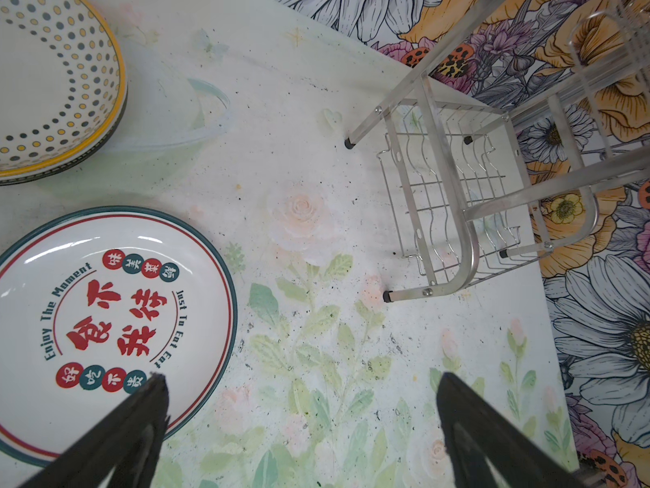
Operator: Identify the one closer to the camera: the rack at (469, 249) or the lettered plate at (94, 321). Use a full sentence.
Robot: In this photo, of the rack at (469, 249) and the lettered plate at (94, 321), the one closer to the camera is the lettered plate.
Operator: what depth is the point at (582, 422) at
Answer in inches. Use a full sentence.
Robot: The depth of the point at (582, 422) is 24.3 inches.
Operator: How far from the camera would you say the point at (165, 22) is? Answer in inches. Use a full sentence.
Robot: The photo places the point at (165, 22) at a depth of 12.9 inches.
